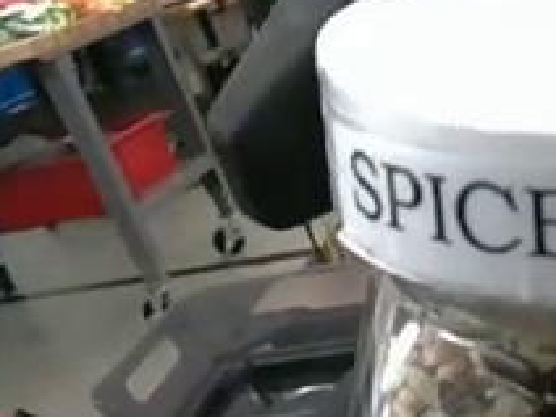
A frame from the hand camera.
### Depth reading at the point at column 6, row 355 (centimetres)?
344.3 cm

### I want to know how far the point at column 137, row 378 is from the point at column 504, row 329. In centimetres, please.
52.1 cm

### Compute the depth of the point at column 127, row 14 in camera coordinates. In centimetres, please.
323.4 cm

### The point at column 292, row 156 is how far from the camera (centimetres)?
7.6 cm

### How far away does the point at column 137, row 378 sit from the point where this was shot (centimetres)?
55.9 cm

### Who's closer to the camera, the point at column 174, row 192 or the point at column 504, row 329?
the point at column 504, row 329

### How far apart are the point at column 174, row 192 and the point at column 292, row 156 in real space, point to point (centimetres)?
341.4 cm

